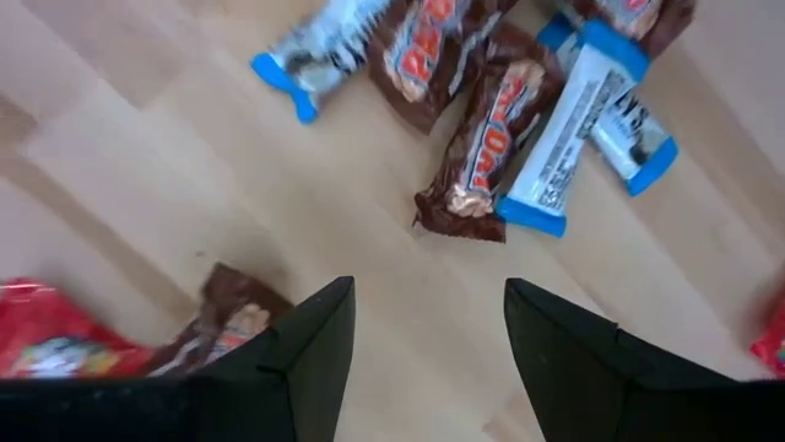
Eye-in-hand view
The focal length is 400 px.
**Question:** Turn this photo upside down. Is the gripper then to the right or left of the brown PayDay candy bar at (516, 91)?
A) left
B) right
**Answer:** B

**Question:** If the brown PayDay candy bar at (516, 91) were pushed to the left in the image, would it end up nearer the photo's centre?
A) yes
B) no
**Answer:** A

